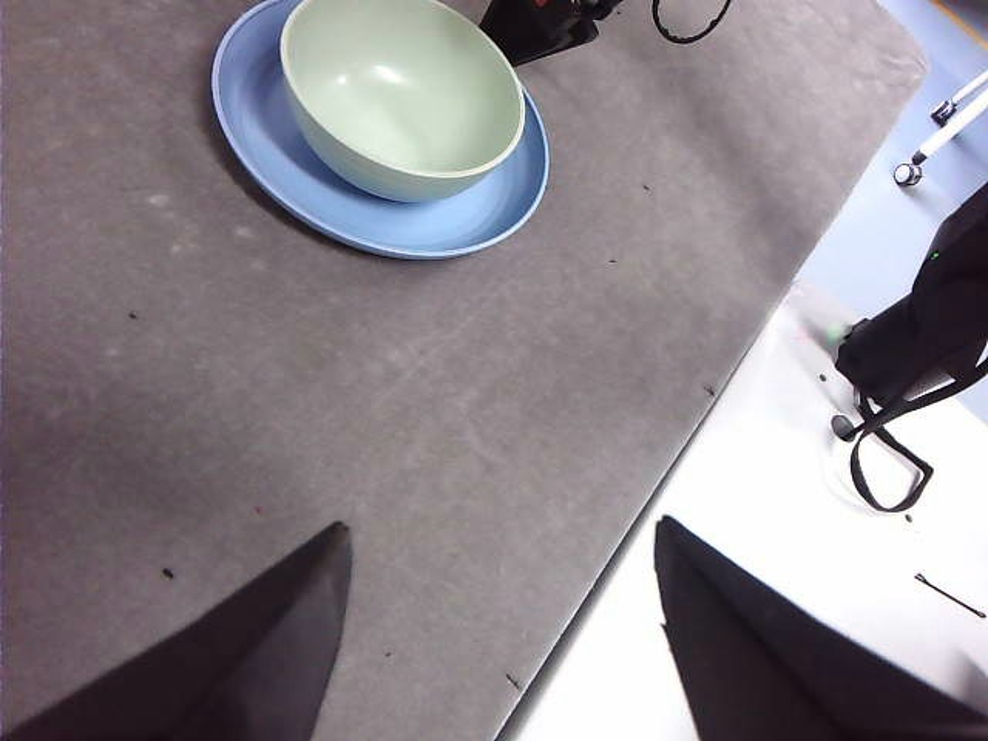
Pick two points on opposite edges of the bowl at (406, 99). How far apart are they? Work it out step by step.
True size ≈ 13.5 cm
Opposite edges: (290, 101), (522, 101)
Size in pixels = 522 − 290 = 232 px
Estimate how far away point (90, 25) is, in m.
0.39
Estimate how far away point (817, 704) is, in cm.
7.0
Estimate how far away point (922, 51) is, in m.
0.80
